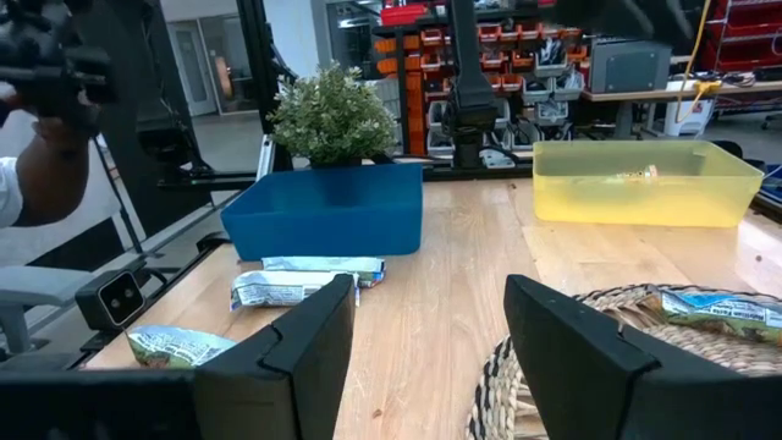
alignment offset from the gripper axis to the wicker basket at column 504, row 419: Right: 6.0 cm, then down: 14.9 cm
jaw tips to the wicker basket at column 504, row 419 forward along the approach axis: 9.3 cm
